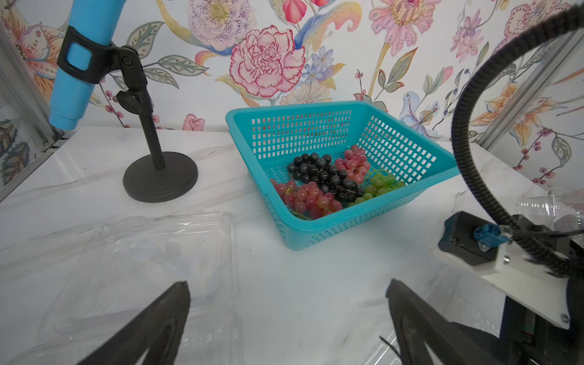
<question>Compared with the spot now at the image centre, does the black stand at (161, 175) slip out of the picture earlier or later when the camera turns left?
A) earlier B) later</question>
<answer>B) later</answer>
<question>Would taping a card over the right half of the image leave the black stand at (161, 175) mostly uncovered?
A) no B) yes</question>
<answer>B) yes</answer>
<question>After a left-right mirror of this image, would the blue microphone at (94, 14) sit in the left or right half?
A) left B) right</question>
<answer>B) right</answer>
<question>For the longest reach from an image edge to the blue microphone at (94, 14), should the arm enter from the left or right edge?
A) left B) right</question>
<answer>B) right</answer>
